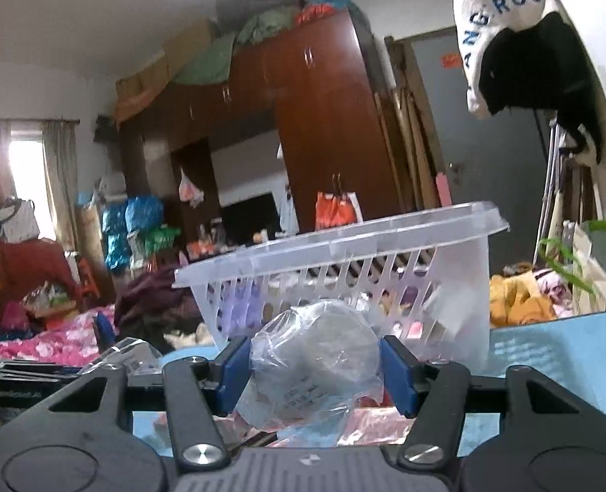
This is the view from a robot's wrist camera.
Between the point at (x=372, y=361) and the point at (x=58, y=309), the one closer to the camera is the point at (x=372, y=361).
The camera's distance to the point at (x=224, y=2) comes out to 2.74 m.
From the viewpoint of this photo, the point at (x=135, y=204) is 3.16 m away.
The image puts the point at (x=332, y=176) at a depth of 2.61 m.
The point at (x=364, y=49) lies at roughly 2.44 m from the camera.
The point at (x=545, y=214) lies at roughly 1.61 m from the camera.
